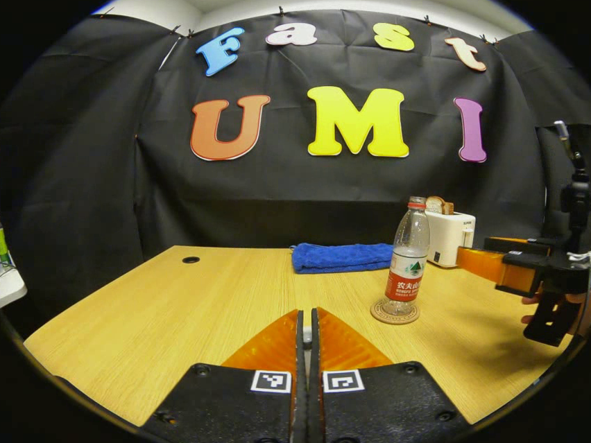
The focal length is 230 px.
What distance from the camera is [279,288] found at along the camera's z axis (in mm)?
454

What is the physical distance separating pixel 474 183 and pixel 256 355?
0.925 meters

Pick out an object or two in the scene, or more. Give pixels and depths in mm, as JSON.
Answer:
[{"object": "white toaster", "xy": [450, 236], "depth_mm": 475}, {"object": "folded blue cloth", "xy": [342, 256], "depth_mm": 576}, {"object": "round coaster", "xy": [391, 319], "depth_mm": 303}, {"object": "wooden counter", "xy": [166, 314], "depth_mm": 308}]

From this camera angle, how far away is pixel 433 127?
24.63 inches

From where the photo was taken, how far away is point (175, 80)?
27.12 inches

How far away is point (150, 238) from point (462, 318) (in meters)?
1.043

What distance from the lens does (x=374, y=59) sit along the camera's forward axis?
0.618 meters

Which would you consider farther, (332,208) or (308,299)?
(332,208)

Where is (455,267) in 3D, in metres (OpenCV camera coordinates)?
(0.453, 0.149, 0.499)

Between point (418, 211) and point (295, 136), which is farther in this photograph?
point (295, 136)

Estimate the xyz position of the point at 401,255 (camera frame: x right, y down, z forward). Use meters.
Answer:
(0.159, 0.059, 0.303)

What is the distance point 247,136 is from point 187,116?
30.4 centimetres

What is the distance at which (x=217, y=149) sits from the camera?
28.80 inches

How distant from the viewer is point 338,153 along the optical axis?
699 millimetres

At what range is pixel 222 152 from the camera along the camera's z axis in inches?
28.78

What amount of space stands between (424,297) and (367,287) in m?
0.130

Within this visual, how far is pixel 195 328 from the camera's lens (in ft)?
0.924
